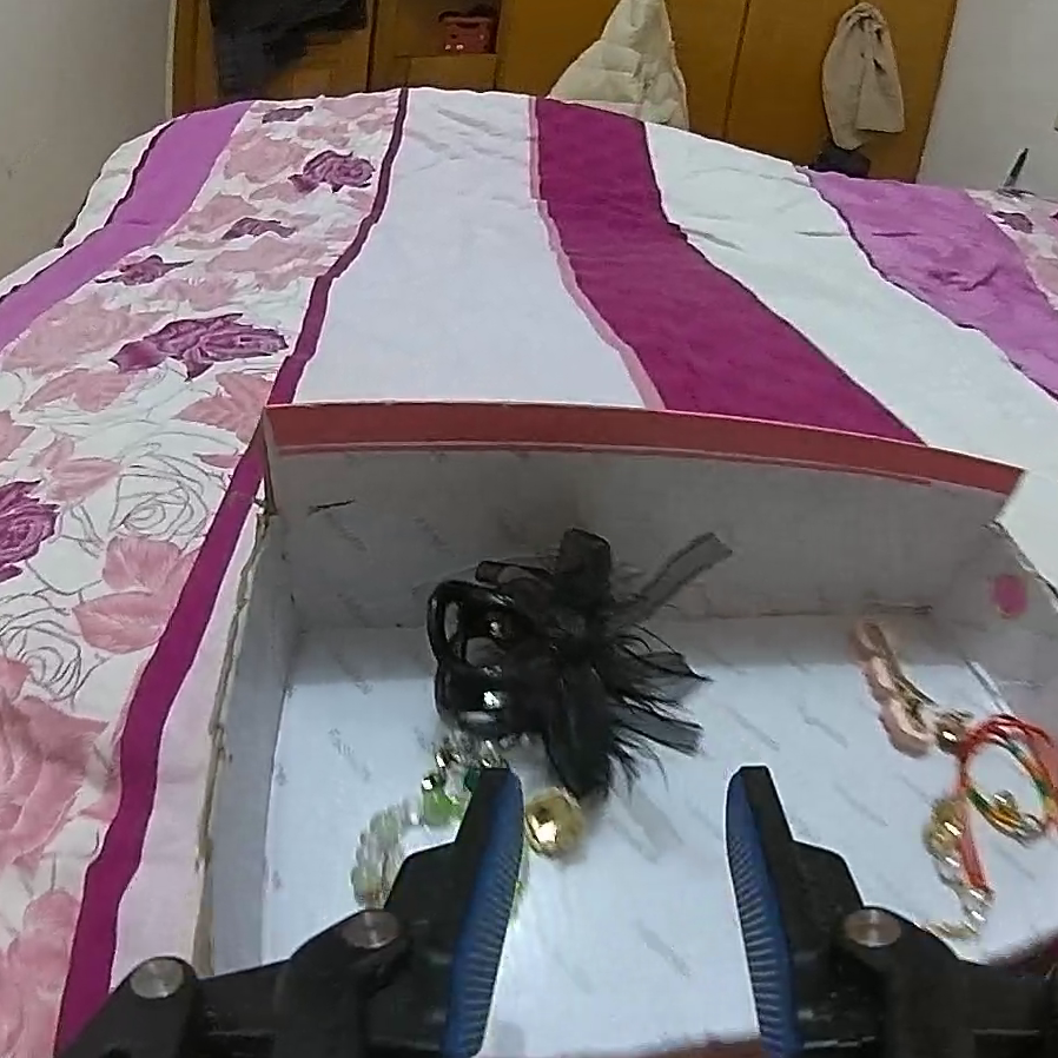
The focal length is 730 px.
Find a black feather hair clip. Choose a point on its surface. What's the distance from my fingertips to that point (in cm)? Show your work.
Where the fingertips would meet: pixel (614, 802), depth ≈ 13.1 cm
Black feather hair clip: pixel (547, 653), depth ≈ 20.3 cm
Forward = object depth - fingertip depth = 20.3 - 13.1 = 7.2 cm
Right of the fingertips ≈ -1.9 cm
Down from the fingertips ≈ -2.4 cm
Total distance = sqrt(forward^2 + right^2 + down^2) = sqrt(7.2^2 + (-1.9)^2 + (-2.4)^2) = 7.8 cm
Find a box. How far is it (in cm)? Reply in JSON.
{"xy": [626, 956], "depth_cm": 17.3}
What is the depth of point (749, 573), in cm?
26.6
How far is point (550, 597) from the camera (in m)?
0.211
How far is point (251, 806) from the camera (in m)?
0.166
